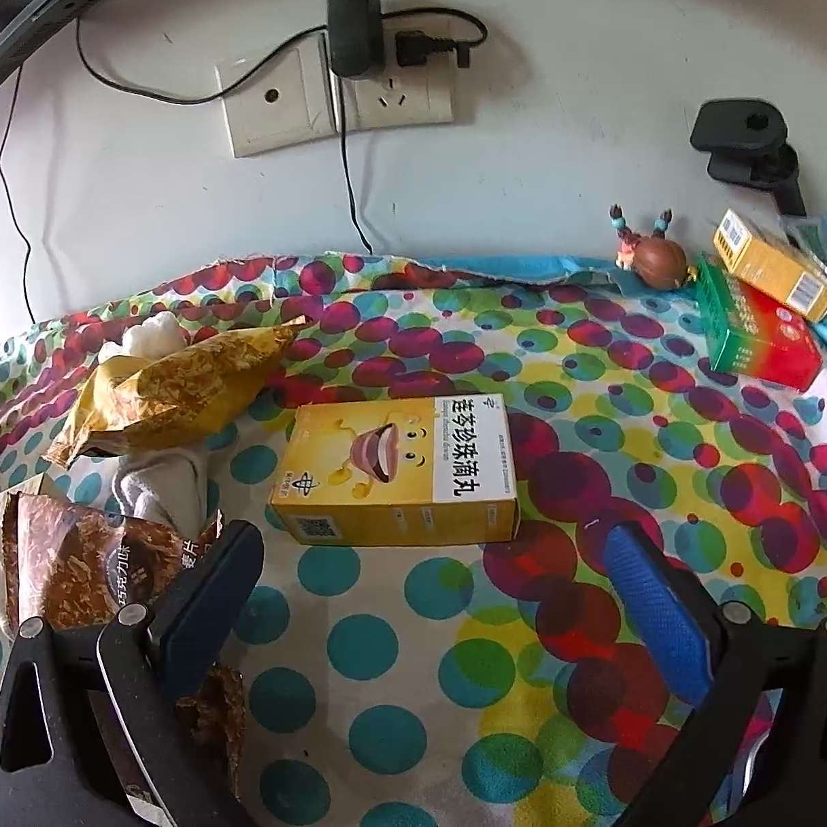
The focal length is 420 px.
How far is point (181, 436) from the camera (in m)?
0.145
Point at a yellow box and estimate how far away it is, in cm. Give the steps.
Pixel: (396, 470)
Endpoints: (275, 481), (514, 467)
Apparent span = sqrt((514 - 275)**2 + (481 - 467)**2) = 239 px
Actual span ~ 8.5 cm
Depth = focal length * actual span / apparent span = 420 * 8.5 / 239 = 14.9 cm
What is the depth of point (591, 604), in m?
0.127
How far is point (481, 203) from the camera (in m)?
0.295
